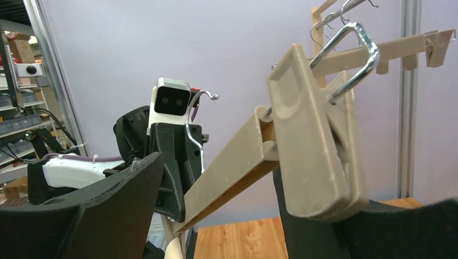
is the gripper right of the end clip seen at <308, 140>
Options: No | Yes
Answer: No
